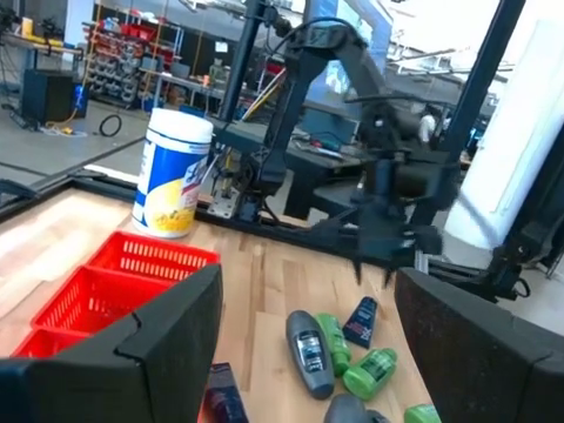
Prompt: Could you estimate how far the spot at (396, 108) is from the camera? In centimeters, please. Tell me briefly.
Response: 51.8 centimeters.

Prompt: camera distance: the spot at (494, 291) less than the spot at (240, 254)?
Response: no

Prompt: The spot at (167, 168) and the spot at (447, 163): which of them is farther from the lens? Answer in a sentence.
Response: The farther one is the spot at (167, 168).

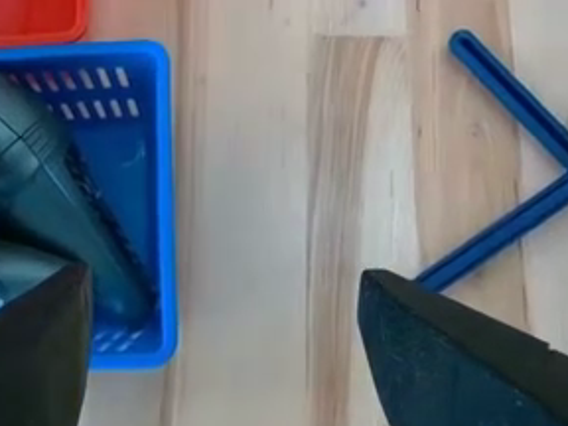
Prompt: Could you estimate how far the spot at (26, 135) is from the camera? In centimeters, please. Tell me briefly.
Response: 21.3 centimeters.

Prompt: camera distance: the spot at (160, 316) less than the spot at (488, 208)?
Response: yes

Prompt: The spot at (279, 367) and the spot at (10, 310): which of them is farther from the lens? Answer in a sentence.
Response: The farther one is the spot at (279, 367).

